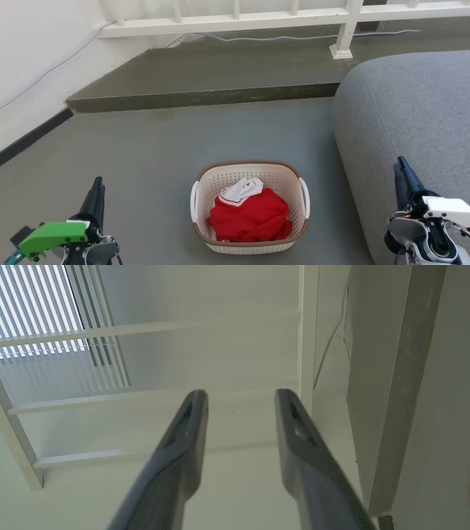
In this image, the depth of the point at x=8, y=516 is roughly 1.061 meters.
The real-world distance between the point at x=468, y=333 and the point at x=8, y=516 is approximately 1.353 meters.
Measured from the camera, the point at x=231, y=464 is 1.046 meters away.
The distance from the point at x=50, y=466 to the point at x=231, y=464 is 0.599 meters.
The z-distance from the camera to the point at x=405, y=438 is 0.863 meters.
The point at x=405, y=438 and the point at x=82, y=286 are 0.928 meters apart.
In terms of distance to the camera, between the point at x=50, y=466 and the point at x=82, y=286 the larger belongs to the point at x=50, y=466.
